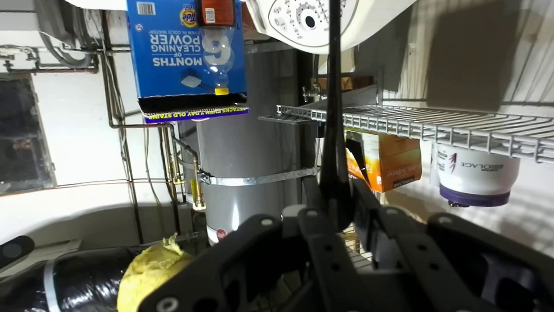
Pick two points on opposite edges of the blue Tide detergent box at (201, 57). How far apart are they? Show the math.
Actual size ≈ 29.4 cm
Endpoints: (132, 61), (244, 55)
Size in pixels = √((244 − 132)² + (61 − 55)²) = 112 px
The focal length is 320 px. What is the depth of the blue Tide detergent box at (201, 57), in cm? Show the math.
Depth = focal length × actual size ÷ size in pixels = 320 × 29.4 ÷ 112 = 84.0 cm
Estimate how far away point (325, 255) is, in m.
0.093
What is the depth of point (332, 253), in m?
0.095
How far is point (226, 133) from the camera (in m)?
1.363
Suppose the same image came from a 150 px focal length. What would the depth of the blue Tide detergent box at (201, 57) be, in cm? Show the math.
Depth = focal length × actual size ÷ size in pixels = 150 × 29.4 ÷ 112 = 39.4 cm
